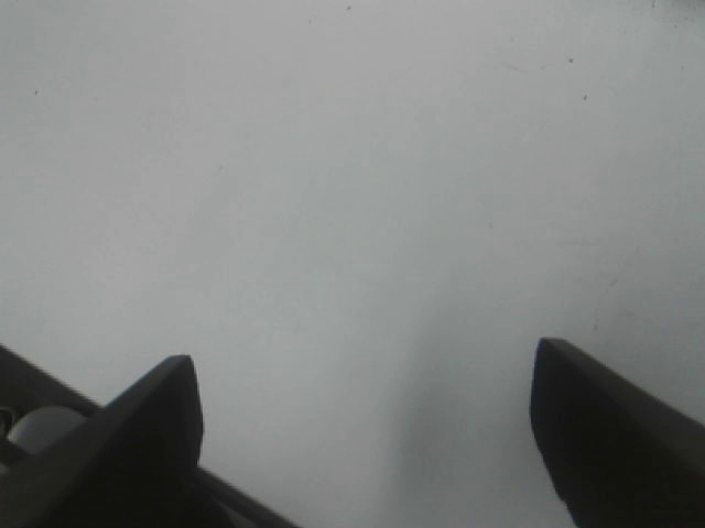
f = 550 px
<question>How far into the scene is pixel (433, 186), counting from the camera (centimeters)? A rough figure will do.</question>
<answer>27 cm</answer>
<question>How far into the scene is pixel (695, 102), counting from the camera (centimeters)? A rough figure will do.</question>
<answer>27 cm</answer>
<question>How far into the scene is pixel (220, 142), counting from the camera (centimeters)? A rough figure will do.</question>
<answer>29 cm</answer>
